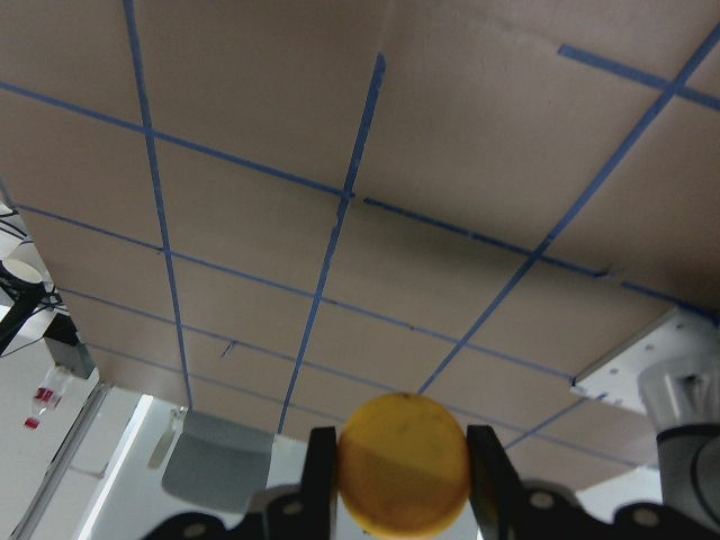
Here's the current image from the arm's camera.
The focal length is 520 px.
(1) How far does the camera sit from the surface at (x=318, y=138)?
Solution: 22.1 inches
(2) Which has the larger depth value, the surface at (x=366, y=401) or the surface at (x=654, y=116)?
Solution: the surface at (x=366, y=401)
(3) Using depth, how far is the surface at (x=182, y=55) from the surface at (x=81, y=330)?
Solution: 32.0 inches
